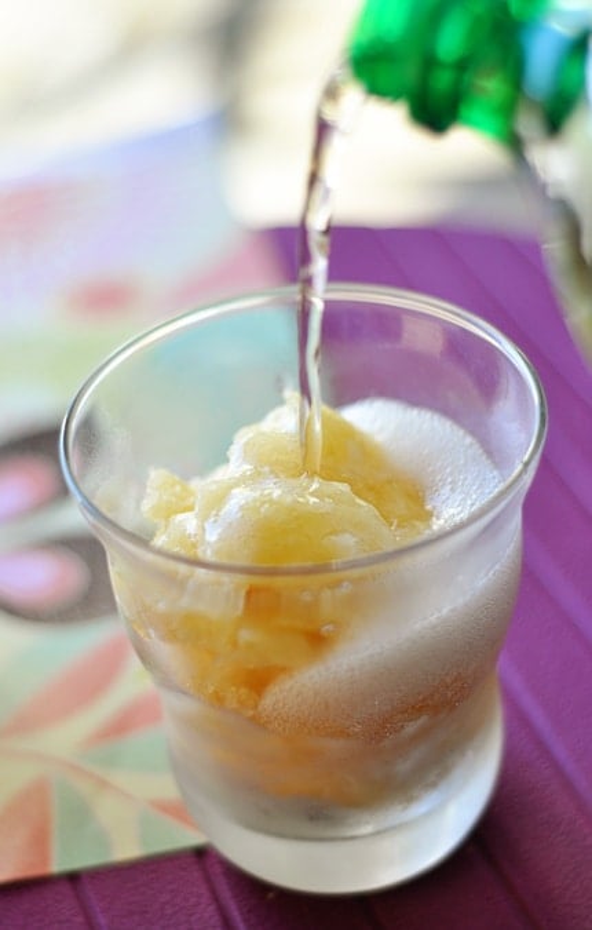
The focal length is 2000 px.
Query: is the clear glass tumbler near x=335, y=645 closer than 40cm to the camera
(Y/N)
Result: Y
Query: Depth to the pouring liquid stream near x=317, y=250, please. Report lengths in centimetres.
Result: I'd estimate 38.7cm.
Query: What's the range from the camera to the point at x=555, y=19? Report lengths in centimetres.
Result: It's roughly 42.2cm from the lens.
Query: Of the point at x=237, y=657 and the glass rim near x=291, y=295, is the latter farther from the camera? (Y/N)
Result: Y
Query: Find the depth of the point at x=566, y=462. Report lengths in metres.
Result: Roughly 0.424m.
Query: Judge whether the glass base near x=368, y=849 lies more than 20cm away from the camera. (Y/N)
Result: Y
